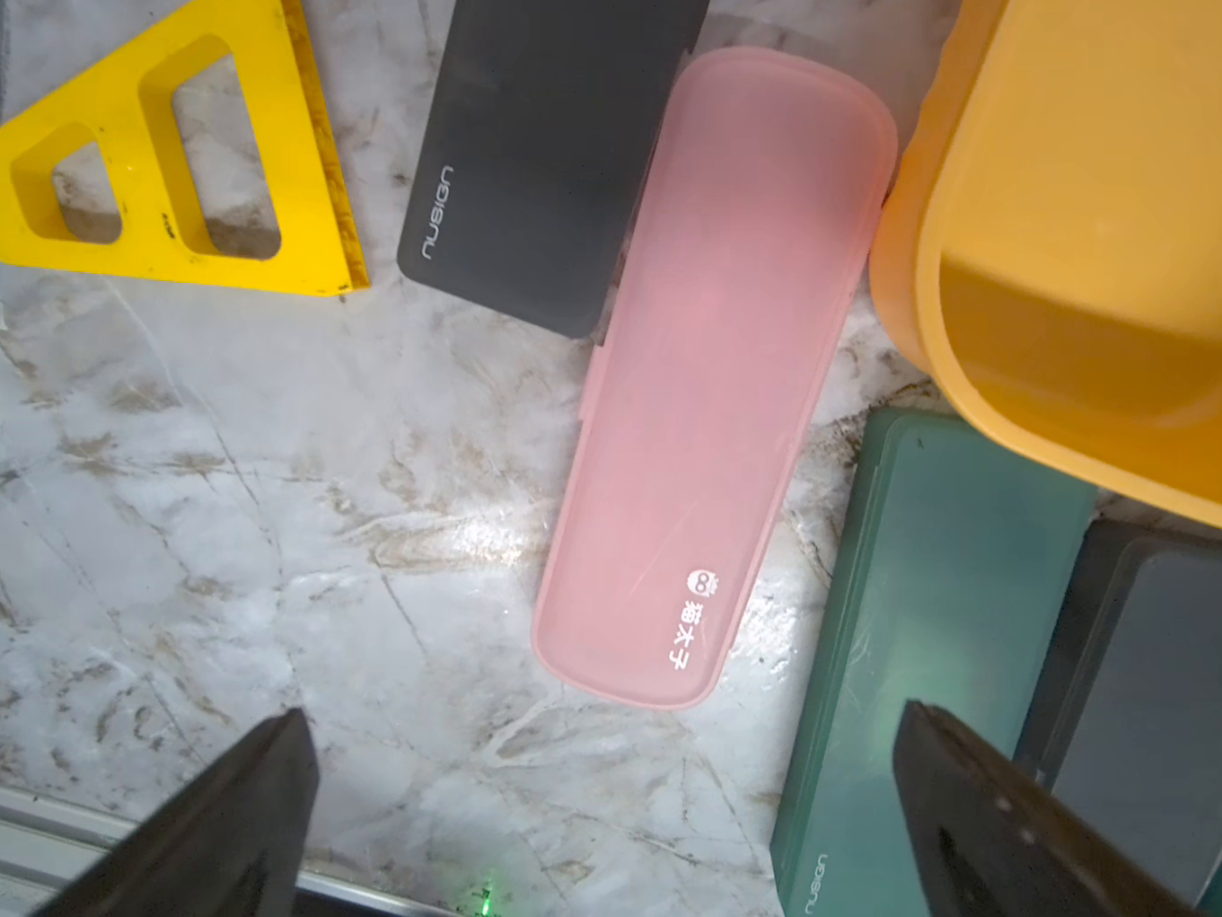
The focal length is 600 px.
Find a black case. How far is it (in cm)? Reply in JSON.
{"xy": [563, 74], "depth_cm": 18.0}
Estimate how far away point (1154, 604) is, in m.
0.204
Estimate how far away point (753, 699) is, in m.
0.245
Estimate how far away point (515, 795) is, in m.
0.259
